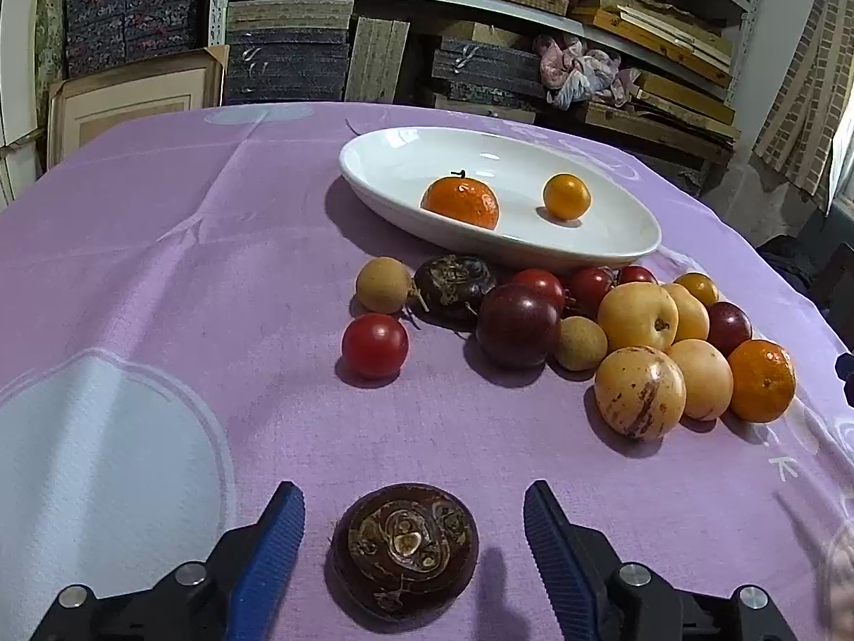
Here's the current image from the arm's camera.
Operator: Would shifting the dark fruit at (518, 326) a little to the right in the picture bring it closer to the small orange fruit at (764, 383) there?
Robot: Yes.
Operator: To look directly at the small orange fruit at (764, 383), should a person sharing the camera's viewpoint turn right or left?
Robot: Right.
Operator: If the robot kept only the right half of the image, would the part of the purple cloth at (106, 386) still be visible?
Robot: No.
